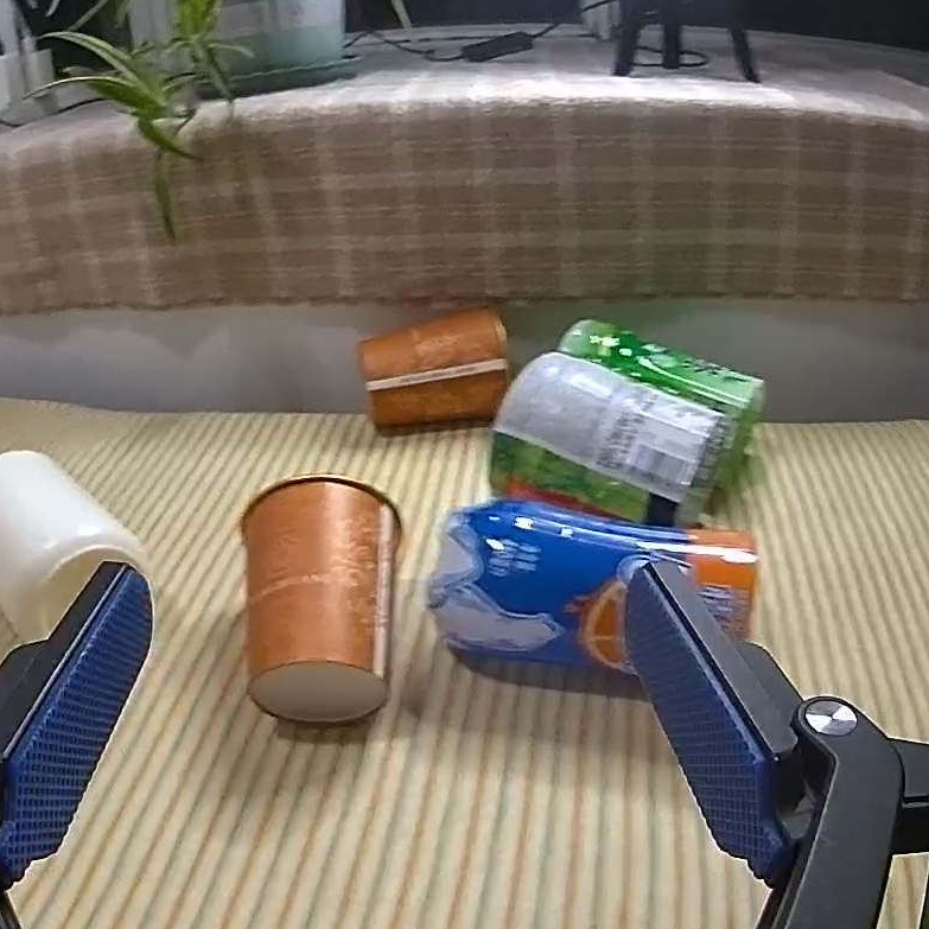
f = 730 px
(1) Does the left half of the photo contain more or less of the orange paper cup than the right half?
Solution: More
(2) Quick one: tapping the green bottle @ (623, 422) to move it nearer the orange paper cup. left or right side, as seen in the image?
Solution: Right
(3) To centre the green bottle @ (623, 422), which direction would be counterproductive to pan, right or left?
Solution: Left
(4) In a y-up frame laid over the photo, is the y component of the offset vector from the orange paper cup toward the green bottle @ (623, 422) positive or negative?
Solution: Positive
